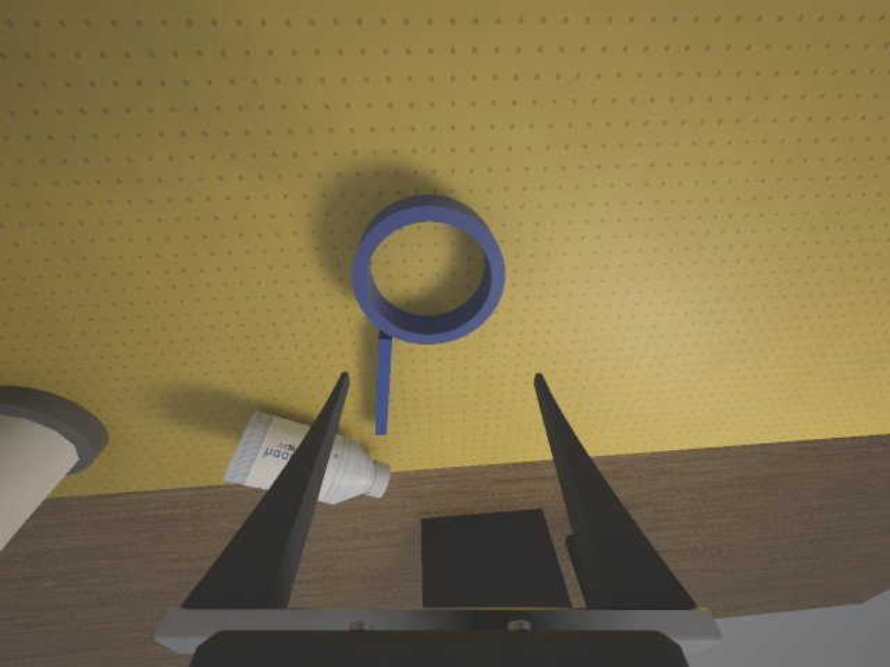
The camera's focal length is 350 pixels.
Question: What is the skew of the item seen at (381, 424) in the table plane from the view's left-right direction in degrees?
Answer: 82

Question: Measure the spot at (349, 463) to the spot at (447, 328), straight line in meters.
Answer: 0.145

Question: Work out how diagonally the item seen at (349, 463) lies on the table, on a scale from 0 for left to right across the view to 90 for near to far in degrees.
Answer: 31

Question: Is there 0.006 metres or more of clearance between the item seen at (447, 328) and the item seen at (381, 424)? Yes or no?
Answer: Yes.

